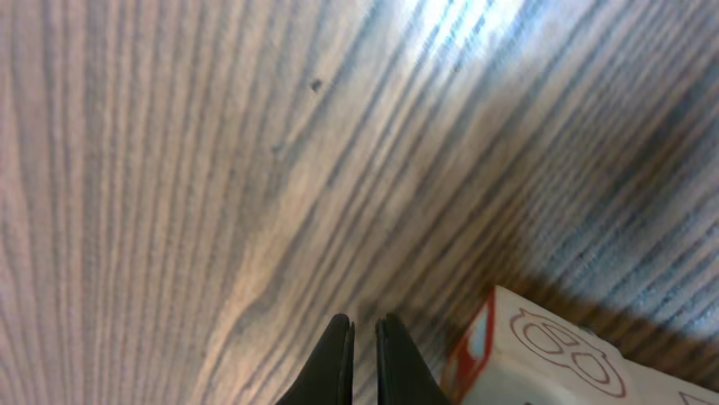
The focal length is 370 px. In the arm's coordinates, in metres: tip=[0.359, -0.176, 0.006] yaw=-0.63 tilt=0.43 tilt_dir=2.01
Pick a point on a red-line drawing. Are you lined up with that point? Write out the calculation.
Red-line drawing: at (555, 335)
Where the gripper would land: (372, 310)
Offset right in the image ≈ 0.044 m
Offset up in the image ≈ 0.012 m (measured parallel to the ground, though from here the point appears below the landing spot)
Image right, in the arm's axes = (cos(yaw), sin(yaw)) = (cos(-0.63), sin(-0.63)) = (0.808, -0.589)
Image up, in the arm's axes = (-sin(yaw), cos(yaw)) = (0.589, 0.808)
Move = offset right × image right + offset up × image up = 0.044 × (0.808, -0.589) + 0.012 × (0.589, 0.808) = (0.043, -0.016) m
New position = tip + move = (0.359, -0.176) + (0.043, -0.016) = (0.402, -0.192) m
Distance to move = √(0.043² + (-0.016)²) = 0.046 m
Lined up (within 0.02 m)? 0.046 ≥ 0.02, so no
